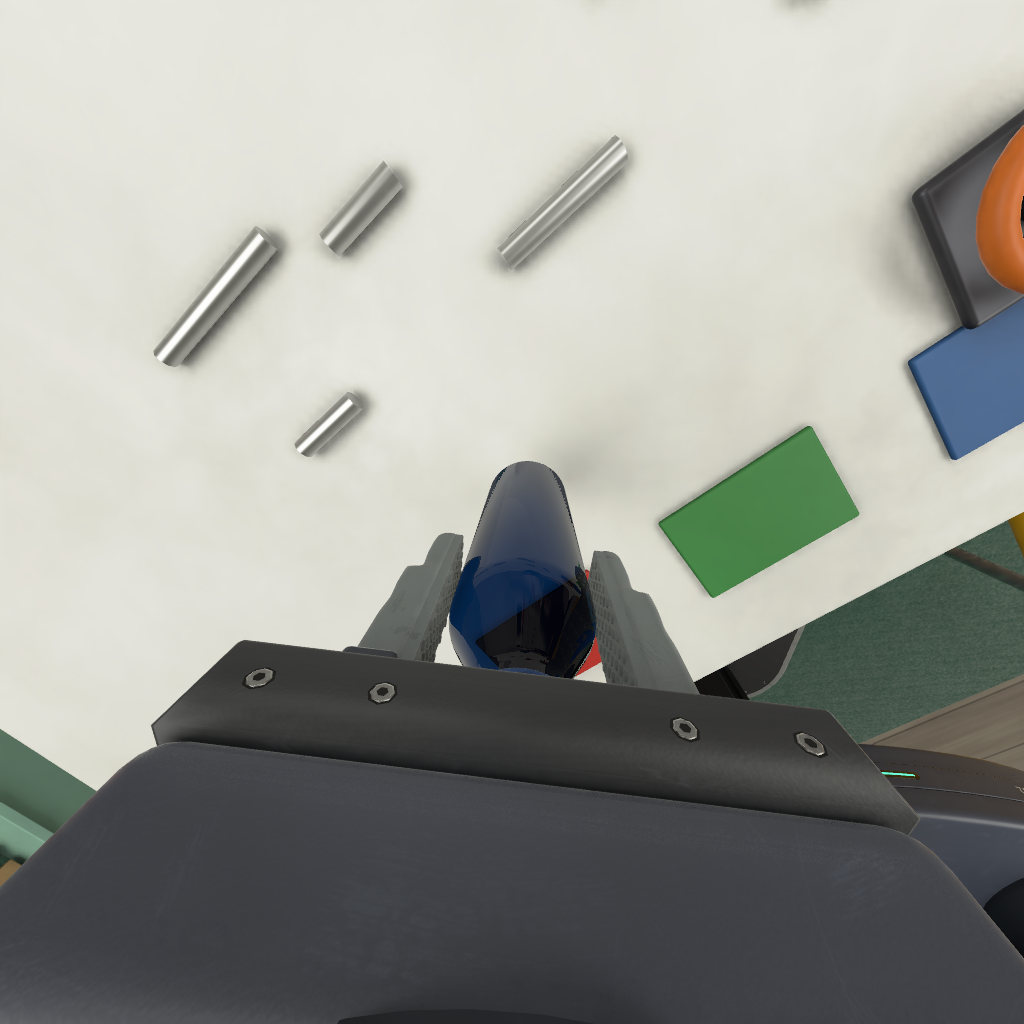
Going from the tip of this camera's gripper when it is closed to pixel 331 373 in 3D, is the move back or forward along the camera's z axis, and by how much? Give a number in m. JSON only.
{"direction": "forward", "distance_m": 0.139}

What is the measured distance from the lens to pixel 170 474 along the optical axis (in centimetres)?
33.6

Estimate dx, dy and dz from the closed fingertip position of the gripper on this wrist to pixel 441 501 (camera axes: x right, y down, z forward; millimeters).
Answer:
(-65, -30, 171)

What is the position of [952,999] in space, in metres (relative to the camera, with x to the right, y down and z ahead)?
(0.043, 0.047, 0.038)

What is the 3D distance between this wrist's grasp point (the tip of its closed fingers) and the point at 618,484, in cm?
18.3

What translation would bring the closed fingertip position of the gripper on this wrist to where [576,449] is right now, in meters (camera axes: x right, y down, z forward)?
(0.045, -0.070, 0.150)

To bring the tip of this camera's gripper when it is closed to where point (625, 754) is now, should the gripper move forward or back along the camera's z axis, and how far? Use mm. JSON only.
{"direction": "back", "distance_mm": 102}

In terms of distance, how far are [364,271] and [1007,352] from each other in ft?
1.454

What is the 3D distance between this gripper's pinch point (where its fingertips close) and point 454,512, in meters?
0.183

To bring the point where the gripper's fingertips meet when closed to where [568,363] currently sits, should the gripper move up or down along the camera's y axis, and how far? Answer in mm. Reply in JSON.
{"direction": "up", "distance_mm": 130}

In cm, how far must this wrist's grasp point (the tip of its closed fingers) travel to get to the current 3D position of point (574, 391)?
18.0

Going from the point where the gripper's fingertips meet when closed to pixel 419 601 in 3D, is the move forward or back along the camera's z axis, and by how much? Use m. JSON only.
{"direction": "back", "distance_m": 0.050}

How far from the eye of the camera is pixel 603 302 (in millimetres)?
276

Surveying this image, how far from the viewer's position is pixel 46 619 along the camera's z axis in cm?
39.7

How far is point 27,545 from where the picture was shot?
368 millimetres

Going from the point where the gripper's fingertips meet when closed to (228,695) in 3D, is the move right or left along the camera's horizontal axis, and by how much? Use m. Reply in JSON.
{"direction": "left", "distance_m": 0.050}

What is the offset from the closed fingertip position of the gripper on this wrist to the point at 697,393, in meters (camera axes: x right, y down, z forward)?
(0.131, -0.109, 0.131)

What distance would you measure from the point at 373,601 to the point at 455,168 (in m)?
0.338

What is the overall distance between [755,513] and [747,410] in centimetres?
8.2

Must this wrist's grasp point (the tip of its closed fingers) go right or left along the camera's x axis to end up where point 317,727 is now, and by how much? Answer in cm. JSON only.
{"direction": "left", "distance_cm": 3.5}
